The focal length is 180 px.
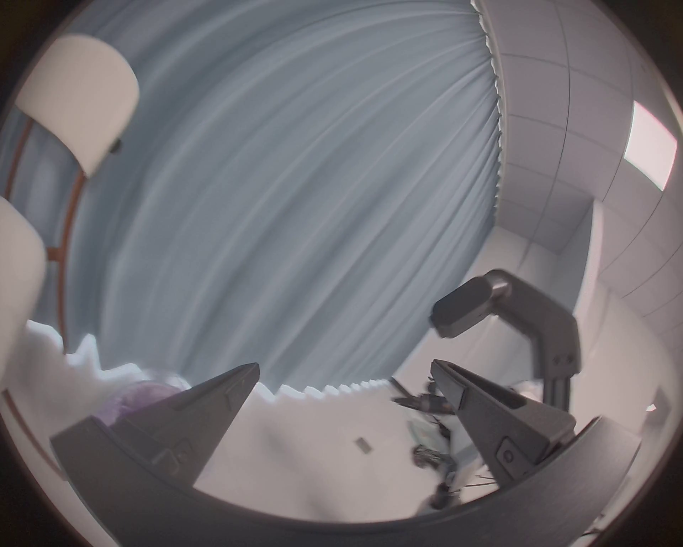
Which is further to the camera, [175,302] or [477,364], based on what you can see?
[477,364]

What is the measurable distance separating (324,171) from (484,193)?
168.3 centimetres

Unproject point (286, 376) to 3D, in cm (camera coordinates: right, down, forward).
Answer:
(-27.5, 51.1, 83.2)

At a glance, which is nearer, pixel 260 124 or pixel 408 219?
pixel 260 124

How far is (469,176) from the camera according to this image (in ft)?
3.324

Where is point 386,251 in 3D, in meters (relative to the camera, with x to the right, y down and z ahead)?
(0.205, -0.104, 0.821)

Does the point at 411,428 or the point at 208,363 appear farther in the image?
the point at 411,428

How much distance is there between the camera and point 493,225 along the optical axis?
2.201 m

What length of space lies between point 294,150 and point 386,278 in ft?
2.319

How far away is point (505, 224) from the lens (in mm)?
2072

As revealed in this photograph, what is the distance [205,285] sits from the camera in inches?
15.36

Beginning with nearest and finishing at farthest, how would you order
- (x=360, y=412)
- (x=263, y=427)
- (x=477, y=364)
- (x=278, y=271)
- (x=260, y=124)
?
(x=260, y=124) → (x=278, y=271) → (x=263, y=427) → (x=360, y=412) → (x=477, y=364)

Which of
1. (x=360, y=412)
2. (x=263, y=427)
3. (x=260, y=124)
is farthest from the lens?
(x=360, y=412)

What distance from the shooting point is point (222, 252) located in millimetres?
389

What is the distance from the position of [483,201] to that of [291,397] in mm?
2228

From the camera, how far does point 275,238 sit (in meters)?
0.511

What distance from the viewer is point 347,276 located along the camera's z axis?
812mm

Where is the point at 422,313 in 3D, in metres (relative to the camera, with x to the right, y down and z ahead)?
(0.748, 0.362, 1.609)

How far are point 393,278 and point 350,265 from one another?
38.4 cm

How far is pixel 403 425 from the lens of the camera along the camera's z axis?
1.380 m

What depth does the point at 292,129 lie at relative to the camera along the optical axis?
1.224 ft

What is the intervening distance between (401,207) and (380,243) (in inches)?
7.33

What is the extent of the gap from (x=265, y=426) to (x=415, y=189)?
4.154 feet
